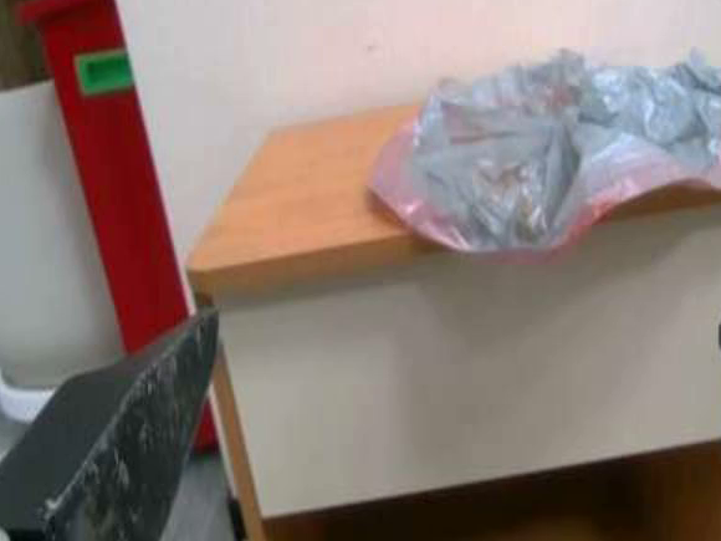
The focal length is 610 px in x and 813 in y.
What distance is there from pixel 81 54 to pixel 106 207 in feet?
0.526

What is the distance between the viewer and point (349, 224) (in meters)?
0.411

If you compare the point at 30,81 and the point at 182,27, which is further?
the point at 30,81

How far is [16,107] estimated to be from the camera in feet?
3.190

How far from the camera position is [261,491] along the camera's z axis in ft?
1.499

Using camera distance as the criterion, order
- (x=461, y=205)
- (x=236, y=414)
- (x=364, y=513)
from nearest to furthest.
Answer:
(x=461, y=205) < (x=236, y=414) < (x=364, y=513)

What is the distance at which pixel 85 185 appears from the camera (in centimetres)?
91.0

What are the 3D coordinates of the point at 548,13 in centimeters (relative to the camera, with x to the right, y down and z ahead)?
(21.0, -21.3, 66.6)

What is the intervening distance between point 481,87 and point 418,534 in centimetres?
41.0

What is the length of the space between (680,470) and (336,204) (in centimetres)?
38.0

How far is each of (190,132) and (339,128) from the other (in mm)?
197

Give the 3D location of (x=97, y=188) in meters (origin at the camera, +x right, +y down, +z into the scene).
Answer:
(-0.375, -0.087, 0.910)

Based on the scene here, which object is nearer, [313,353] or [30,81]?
[313,353]

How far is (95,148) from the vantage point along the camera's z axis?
89.4cm

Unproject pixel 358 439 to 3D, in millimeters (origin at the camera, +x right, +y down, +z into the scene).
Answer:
(0, 93, 439)

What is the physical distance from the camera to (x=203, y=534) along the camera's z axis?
2.959ft

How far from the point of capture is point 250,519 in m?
0.467

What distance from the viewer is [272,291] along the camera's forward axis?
16.11 inches

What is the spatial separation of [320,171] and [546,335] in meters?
0.228

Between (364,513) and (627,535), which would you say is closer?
(627,535)

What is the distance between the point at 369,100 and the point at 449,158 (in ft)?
0.988

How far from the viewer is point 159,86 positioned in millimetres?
724

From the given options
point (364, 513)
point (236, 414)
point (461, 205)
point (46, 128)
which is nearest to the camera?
point (461, 205)
